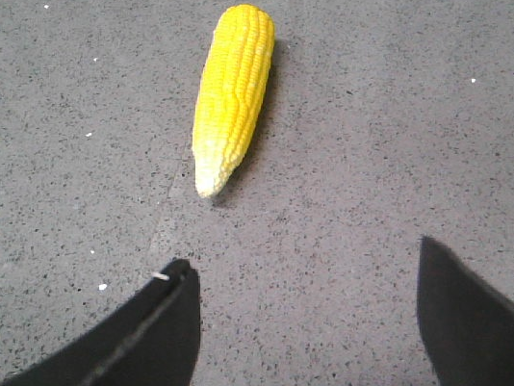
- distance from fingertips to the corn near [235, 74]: 26.0 centimeters
